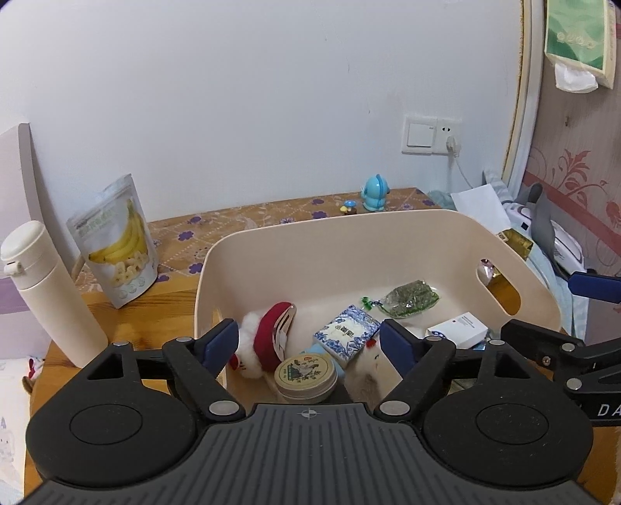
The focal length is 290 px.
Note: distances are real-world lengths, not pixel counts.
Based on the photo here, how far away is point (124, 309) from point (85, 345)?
0.320 feet

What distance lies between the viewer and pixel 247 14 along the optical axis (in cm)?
34.9

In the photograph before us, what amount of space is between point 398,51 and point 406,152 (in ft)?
0.738

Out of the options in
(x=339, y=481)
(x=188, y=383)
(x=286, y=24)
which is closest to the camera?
(x=339, y=481)

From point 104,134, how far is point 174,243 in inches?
9.86

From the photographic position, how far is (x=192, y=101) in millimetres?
417

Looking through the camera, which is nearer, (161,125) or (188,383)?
(188,383)

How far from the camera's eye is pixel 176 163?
0.473m

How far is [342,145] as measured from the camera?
54.2 centimetres

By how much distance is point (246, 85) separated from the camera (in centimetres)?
42.9

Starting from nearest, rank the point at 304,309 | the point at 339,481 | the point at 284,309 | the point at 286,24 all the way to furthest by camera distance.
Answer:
1. the point at 339,481
2. the point at 284,309
3. the point at 304,309
4. the point at 286,24

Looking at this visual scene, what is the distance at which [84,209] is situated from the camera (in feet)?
0.873

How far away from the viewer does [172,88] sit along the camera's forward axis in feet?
1.287

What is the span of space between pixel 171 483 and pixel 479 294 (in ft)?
1.111

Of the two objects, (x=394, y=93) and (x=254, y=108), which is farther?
(x=394, y=93)

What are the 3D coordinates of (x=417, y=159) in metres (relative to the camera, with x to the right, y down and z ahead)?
(0.245, -0.216, 0.603)

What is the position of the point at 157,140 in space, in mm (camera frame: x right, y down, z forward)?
(-271, -204, 436)

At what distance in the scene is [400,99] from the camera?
51.0cm

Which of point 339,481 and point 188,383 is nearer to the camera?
point 339,481

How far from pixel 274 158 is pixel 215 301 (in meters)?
0.362

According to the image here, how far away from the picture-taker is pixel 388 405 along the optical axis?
62 mm

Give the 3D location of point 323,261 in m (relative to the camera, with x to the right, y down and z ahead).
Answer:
(0.015, 0.007, 0.308)

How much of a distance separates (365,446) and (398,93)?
1.987 ft
